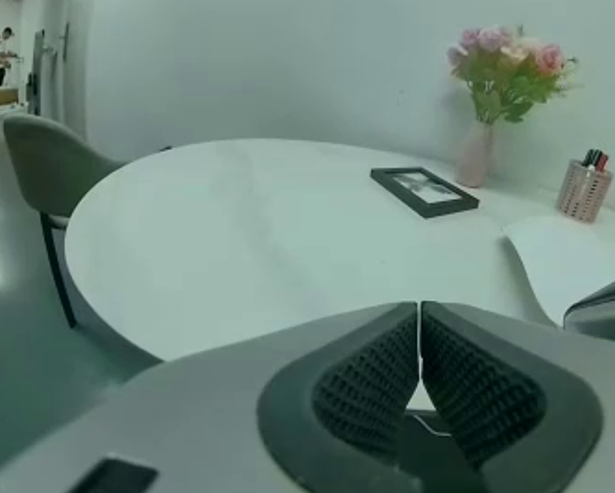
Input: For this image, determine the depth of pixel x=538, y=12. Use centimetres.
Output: 30.2 cm.
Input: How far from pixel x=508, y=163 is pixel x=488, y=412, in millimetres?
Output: 624 mm.
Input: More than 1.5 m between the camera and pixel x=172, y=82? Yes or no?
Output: No.
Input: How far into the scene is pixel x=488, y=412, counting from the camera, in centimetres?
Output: 6.5 cm.
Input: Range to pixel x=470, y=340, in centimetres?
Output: 7.3 cm.
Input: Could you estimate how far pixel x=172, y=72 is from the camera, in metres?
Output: 1.029 m.
